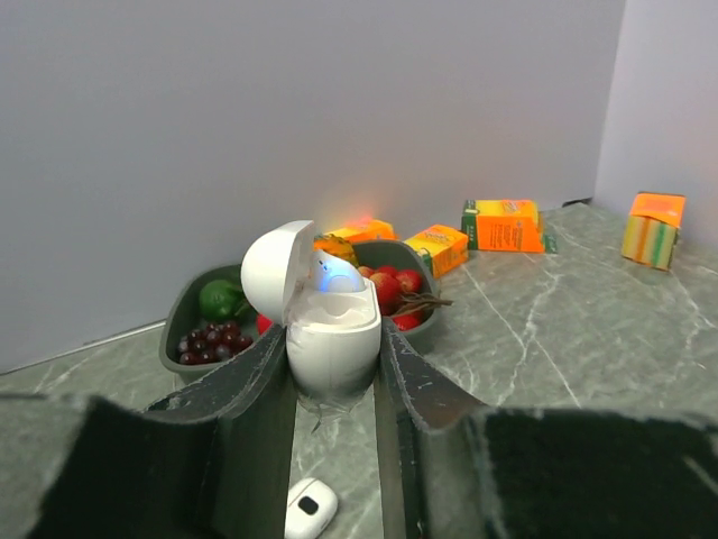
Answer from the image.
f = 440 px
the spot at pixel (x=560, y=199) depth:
91.7 centimeters
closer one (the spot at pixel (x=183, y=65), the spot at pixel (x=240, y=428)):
The spot at pixel (x=240, y=428)
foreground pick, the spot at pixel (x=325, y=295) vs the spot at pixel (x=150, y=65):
The spot at pixel (x=325, y=295)
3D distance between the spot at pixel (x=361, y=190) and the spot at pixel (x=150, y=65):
36.2 centimeters
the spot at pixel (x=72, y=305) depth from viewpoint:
66.3 centimeters
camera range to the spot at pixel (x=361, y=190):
76.3 centimeters
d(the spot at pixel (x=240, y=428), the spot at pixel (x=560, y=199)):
97.4 centimeters
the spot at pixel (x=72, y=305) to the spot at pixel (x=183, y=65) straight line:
39.3 centimeters
